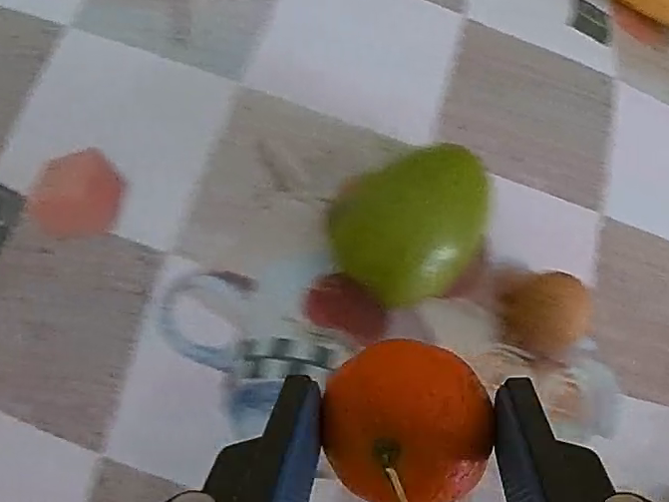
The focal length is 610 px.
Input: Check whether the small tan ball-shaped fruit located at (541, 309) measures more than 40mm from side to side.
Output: nope
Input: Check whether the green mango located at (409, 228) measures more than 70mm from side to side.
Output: nope
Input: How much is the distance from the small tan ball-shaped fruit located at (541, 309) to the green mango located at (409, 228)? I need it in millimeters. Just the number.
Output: 49
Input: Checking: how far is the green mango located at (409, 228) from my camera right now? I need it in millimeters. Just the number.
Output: 157
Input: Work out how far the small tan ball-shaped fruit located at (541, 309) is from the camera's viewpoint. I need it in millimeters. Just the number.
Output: 174
